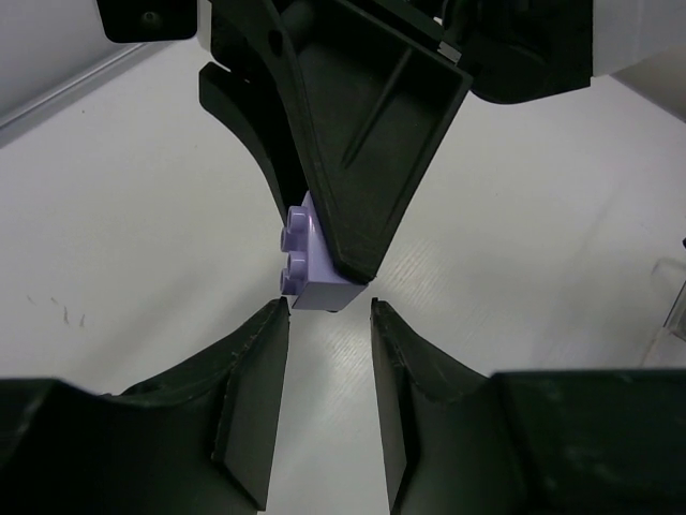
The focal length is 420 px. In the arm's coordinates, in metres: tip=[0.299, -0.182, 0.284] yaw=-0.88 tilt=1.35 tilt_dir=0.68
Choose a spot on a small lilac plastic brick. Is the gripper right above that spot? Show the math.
Small lilac plastic brick: at (311, 278)
Going straight down, the gripper lands at: (328, 310)
Offset right in the image ≈ -0.005 m
Offset up in the image ≈ 0.000 m
Image right, in the arm's axes = (cos(yaw), sin(yaw)) = (cos(-0.88), sin(-0.88)) = (0.637, -0.771)
Image up, in the arm's axes = (-sin(yaw), cos(yaw)) = (0.771, 0.637)
Move = offset right · image right + offset up · image up = -0.005 · (0.637, -0.771) + 0.000 · (0.771, 0.637) = (-0.003, 0.004) m
Target = tip + move = (0.299, -0.182) + (-0.003, 0.004) = (0.296, -0.178) m
Distance to move = √((-0.003)² + 0.004²) = 0.005 m
Lined up (within 0.02 m)? 0.005 < 0.02, so yes
